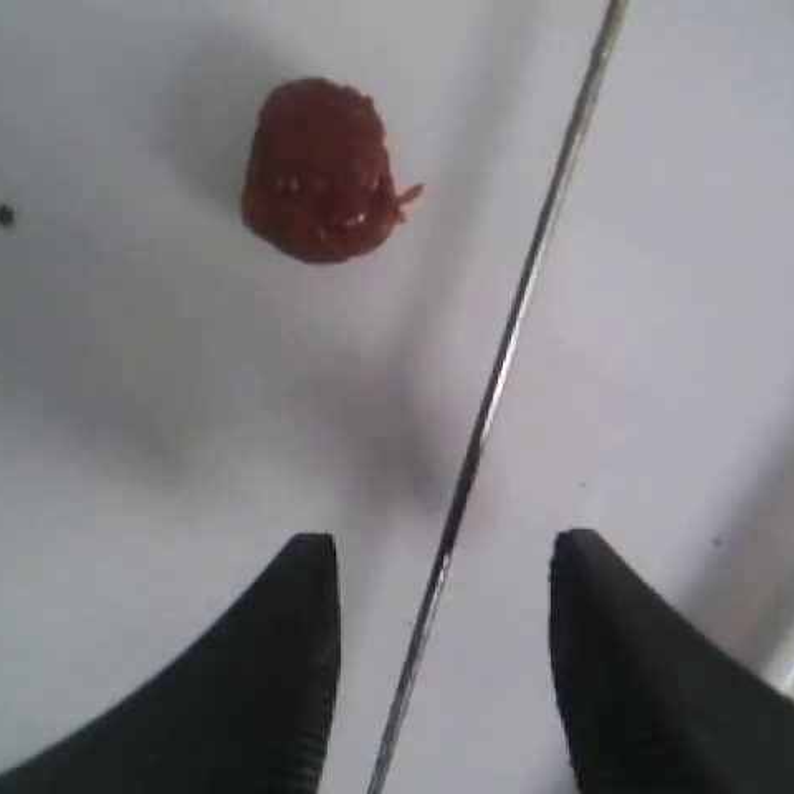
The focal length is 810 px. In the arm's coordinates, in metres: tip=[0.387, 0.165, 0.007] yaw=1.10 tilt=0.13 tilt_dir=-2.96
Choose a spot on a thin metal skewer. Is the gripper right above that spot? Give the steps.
Thin metal skewer: at (427, 621)
Spot straight below the gripper: (453, 539)
Error right in the picture: about -0.004 m
Error up in the picture: about -0.016 m
Picture right, in the arm's axes = (cos(yaw), sin(yaw)) = (cos(1.10), sin(1.10)) = (0.454, 0.891)
Picture up, in the arm's axes = (-sin(yaw), cos(yaw)) = (-0.891, 0.454)
Move = error right * picture right + error up * picture up = -0.004 * (0.454, 0.891) + (-0.016) * (-0.891, 0.454) = (0.012, -0.011) m
New position = tip + move = (0.387, 0.165) + (0.012, -0.011) = (0.399, 0.154) m
Length of the move = sqrt(0.012^2 + (-0.011)^2) = 0.016 m
Lined up (within 0.02 m)? 0.016 < 0.02, so yes
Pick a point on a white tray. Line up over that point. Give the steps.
White tray: at (151, 397)
Spot straight below the gripper: (453, 539)
Error right in the picture: about -0.052 m
Error up in the picture: about 0.022 m
Picture right, in the arm's axes = (cos(yaw), sin(yaw)) = (cos(1.10), sin(1.10)) = (0.454, 0.891)
Picture up, in the arm's axes = (-sin(yaw), cos(yaw)) = (-0.891, 0.454)
Move = error right * picture right + error up * picture up = -0.052 * (0.454, 0.891) + 0.022 * (-0.891, 0.454) = (-0.043, -0.036) m
New position = tip + move = (0.387, 0.165) + (-0.043, -0.036) = (0.344, 0.129) m
Length of the move = sqrt((-0.043)^2 + (-0.036)^2) = 0.056 m
Lined up already (within 0.02 m)? 0.056 >= 0.02, so no
